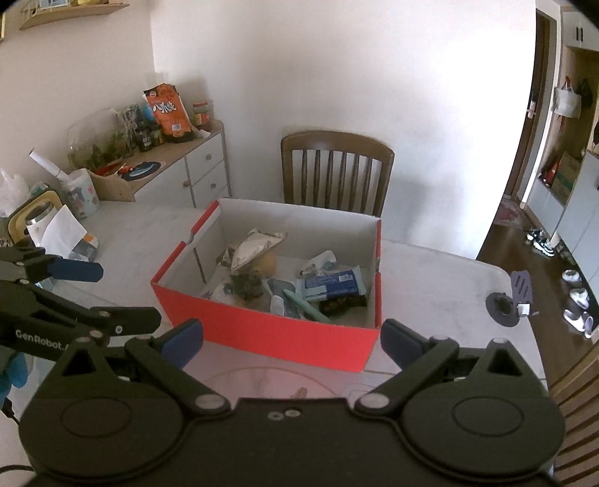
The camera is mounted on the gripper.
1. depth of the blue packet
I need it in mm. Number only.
368
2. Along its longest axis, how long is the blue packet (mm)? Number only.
85
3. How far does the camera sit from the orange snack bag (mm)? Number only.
817
